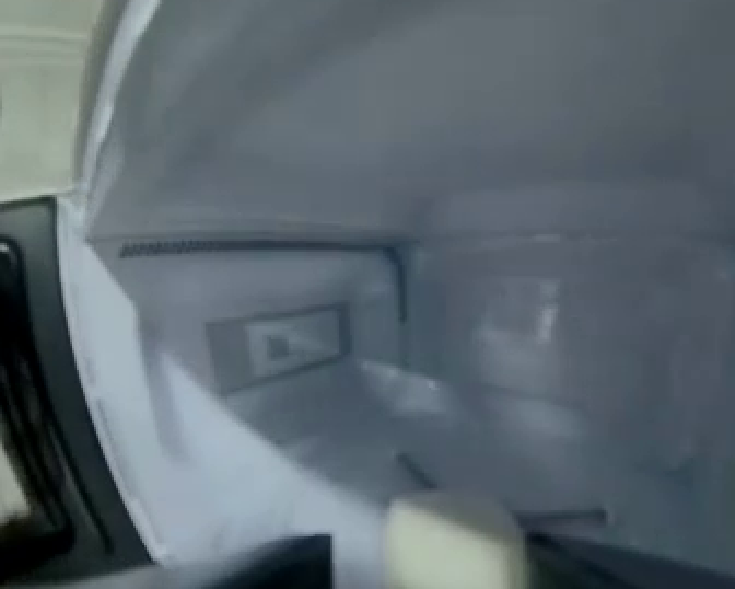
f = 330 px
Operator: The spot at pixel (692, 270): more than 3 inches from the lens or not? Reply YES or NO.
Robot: YES
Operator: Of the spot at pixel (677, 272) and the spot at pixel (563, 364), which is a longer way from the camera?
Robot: The spot at pixel (563, 364)
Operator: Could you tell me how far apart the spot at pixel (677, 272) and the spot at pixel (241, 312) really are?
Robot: 11.9 inches
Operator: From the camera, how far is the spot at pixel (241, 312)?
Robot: 9.1 inches
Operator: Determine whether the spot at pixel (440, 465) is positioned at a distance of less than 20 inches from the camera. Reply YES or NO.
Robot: YES
